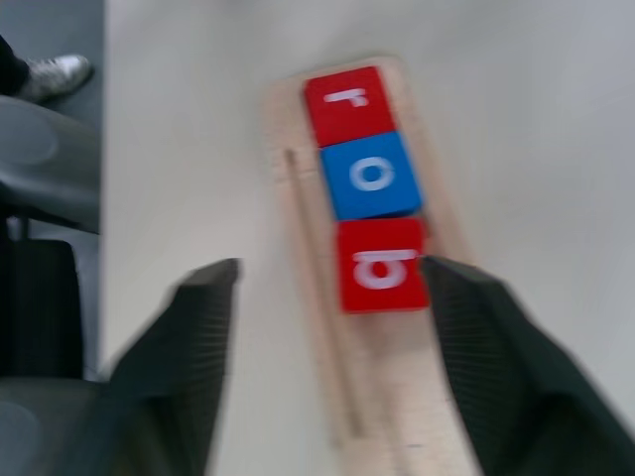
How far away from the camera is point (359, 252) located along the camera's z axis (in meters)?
0.14

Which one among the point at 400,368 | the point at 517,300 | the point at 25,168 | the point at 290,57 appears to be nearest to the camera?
the point at 517,300

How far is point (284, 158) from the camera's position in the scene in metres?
0.16

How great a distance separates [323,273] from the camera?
0.474 feet

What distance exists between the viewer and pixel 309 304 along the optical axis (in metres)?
0.14

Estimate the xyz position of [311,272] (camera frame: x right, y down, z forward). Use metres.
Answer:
(0.000, 0.013, 0.145)

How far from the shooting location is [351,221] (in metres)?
0.14

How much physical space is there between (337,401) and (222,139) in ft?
0.38

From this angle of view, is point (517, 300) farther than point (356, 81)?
No

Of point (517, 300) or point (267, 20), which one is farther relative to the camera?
point (267, 20)

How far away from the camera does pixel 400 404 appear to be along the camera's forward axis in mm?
129

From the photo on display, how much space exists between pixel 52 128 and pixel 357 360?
1.272ft

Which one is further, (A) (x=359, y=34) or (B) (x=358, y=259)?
(A) (x=359, y=34)

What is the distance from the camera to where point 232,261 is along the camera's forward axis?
4.41 inches

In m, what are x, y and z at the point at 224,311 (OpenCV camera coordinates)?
(-0.020, 0.017, 0.088)

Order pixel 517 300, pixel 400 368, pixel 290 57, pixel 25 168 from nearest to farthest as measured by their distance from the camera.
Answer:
pixel 517 300
pixel 400 368
pixel 290 57
pixel 25 168

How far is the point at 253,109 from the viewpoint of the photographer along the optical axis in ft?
0.57

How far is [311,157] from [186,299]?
0.332ft

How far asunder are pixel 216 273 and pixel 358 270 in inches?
2.31

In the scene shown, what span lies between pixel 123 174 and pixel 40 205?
271 millimetres

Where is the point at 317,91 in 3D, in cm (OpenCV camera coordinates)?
(0.2, -6.2, 16.6)

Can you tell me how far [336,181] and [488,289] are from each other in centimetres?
8.5

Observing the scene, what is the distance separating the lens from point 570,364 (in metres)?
0.06
